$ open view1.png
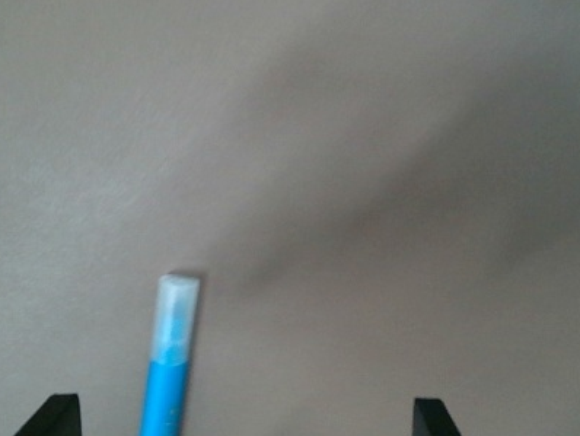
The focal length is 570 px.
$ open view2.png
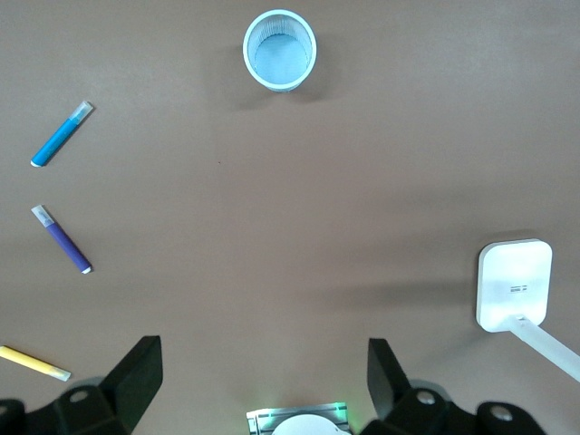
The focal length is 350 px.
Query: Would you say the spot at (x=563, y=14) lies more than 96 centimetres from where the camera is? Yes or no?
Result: No
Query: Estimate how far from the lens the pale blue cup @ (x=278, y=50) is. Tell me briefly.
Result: 50.7 centimetres, roughly.
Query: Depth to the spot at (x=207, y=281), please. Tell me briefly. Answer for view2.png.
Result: Maybe 61.7 centimetres.
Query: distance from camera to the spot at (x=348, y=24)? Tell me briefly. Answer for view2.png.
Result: I'd estimate 51.1 centimetres.
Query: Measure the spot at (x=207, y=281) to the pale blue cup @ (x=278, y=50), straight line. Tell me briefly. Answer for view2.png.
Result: That's roughly 39.5 centimetres.
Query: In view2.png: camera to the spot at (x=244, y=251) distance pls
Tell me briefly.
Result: 60.2 centimetres, roughly.
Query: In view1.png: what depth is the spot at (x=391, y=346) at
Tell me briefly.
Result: Its depth is about 24.8 centimetres.
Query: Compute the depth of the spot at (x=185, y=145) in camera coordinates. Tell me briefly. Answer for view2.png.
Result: 55.4 centimetres, roughly.
